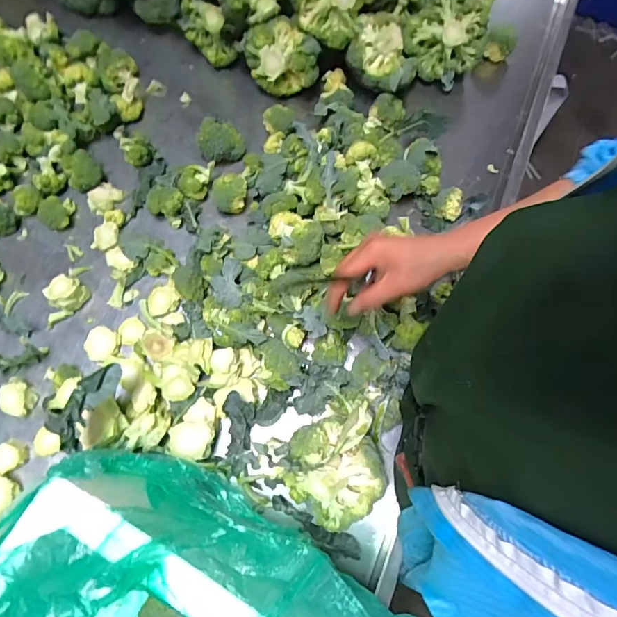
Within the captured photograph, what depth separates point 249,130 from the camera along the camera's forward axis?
80.5 cm

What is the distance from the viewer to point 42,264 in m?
0.69

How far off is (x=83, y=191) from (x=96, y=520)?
51.8cm

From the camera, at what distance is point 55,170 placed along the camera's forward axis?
0.69m

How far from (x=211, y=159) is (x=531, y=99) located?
22.37 inches

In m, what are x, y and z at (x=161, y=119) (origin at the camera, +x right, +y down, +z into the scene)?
(-0.257, -0.331, 0.759)

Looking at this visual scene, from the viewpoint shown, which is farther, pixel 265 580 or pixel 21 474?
pixel 21 474

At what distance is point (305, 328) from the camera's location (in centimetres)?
59.9

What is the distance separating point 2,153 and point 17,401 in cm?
38.2

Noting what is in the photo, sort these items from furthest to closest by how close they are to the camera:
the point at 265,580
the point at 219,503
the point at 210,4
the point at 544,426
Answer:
1. the point at 210,4
2. the point at 219,503
3. the point at 265,580
4. the point at 544,426

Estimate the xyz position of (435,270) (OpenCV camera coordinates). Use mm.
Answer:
(126, -38, 433)

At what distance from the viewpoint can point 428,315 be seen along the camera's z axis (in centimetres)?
65.8

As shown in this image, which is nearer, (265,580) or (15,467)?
(265,580)

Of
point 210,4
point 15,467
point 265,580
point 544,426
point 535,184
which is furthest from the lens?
point 535,184

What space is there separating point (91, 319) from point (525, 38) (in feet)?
3.00

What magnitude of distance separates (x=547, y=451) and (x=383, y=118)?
2.101ft

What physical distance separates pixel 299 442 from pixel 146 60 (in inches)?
28.41

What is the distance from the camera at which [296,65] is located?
70.8 centimetres

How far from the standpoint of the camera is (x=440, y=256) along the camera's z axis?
1.424ft

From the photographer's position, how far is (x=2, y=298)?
669mm

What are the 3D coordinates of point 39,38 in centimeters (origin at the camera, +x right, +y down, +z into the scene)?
(-45.7, -45.8, 73.5)

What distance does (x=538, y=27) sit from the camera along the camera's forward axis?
2.781 feet

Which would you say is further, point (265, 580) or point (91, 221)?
point (91, 221)
